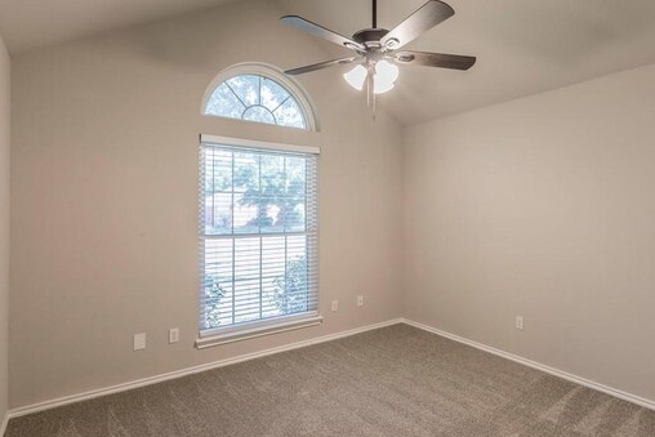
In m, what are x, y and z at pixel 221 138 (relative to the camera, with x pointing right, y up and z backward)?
(-0.94, 0.72, -3.50)

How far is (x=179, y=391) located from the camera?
123 inches

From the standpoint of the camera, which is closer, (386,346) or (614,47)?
(614,47)

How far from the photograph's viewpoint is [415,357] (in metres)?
3.67

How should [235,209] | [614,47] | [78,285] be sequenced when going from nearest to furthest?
[614,47] → [78,285] → [235,209]

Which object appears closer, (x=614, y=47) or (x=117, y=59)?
(x=614, y=47)

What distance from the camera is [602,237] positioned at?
2.89 m

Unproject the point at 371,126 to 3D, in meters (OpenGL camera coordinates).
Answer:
(0.54, 1.09, -4.48)

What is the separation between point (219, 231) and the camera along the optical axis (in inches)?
142

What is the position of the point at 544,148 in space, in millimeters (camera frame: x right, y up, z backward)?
(1949, 624, -3266)

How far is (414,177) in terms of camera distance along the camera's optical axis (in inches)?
181

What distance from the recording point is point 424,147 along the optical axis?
4444 millimetres

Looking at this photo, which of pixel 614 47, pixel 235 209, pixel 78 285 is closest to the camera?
pixel 614 47

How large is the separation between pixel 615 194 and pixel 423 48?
197cm

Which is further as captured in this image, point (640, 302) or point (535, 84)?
point (535, 84)

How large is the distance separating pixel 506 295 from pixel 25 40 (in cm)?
425

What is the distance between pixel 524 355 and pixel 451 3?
3.12 meters

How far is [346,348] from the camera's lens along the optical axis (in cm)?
396

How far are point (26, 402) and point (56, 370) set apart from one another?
0.24m

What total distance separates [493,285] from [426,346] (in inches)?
36.8

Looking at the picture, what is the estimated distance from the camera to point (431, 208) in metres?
4.39

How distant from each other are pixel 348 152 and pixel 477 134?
1.40 meters

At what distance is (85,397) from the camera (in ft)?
9.99
